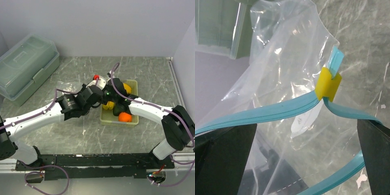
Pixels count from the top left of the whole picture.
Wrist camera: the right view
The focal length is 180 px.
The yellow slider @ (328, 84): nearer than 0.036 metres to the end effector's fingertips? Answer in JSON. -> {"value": false}
